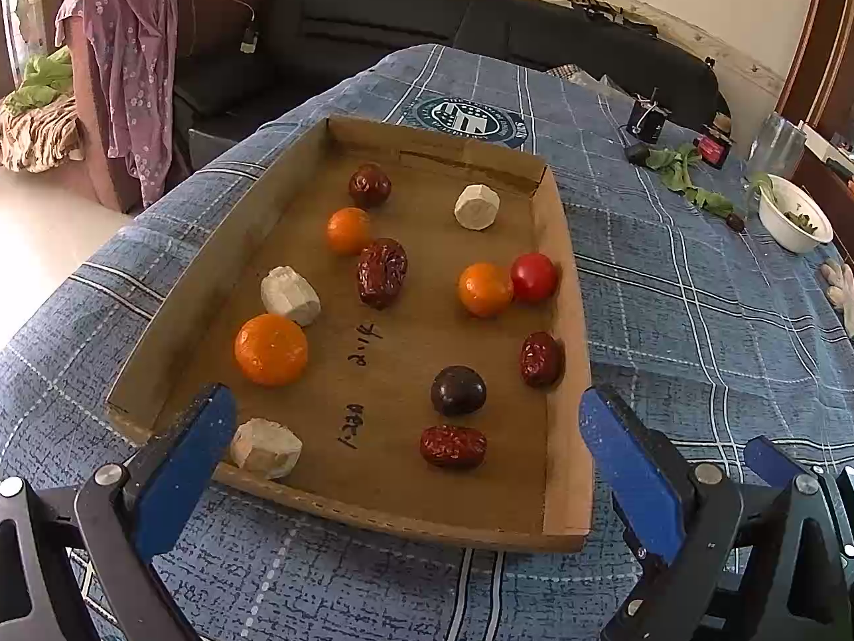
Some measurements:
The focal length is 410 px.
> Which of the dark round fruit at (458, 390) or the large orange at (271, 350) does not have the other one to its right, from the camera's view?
the dark round fruit
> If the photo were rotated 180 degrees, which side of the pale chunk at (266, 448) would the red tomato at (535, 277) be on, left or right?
left
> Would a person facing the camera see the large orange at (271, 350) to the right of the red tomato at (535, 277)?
yes
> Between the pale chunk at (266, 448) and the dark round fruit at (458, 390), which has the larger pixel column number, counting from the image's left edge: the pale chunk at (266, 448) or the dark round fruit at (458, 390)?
the dark round fruit
